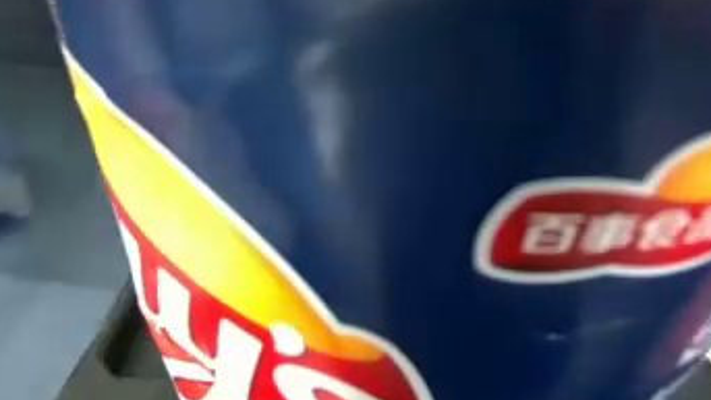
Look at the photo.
Estimate the camera's range to point (x=25, y=297). I need it in mm. Roughly is fine. Reply in plain English.
Answer:
The camera is 430 mm from point (x=25, y=297).
Find the depth of point (x=15, y=181). I need it in mm. Roughly is fine. Reply in plain English.
Answer:
About 517 mm from the camera.
What depth would a depth sensor at the camera report for point (x=40, y=90) (mm)? Roughly is fine. Reply in plain English.
Answer:
Its depth is about 565 mm.
How far from the camera would you say point (x=94, y=276) is (mm)? Roughly is fine. Reply in plain English.
Answer:
I'd estimate 443 mm.
Distance of point (x=57, y=320) from the lens (mm)? Roughly is fine. Reply in plain English.
Answer:
Close to 415 mm.
Camera distance of point (x=34, y=301) (mm)? Roughly is fine. Reply in plain English.
Answer:
Close to 427 mm.
Between point (x=25, y=297) and point (x=19, y=330), how far is it (mm)? Roughly is fine. Reply in plain English.
Answer:
It's about 28 mm.
How distant is point (x=34, y=301) from point (x=57, y=320) (mm)? Roughly is fine. Reply in plain English.
Answer:
The distance is about 26 mm.
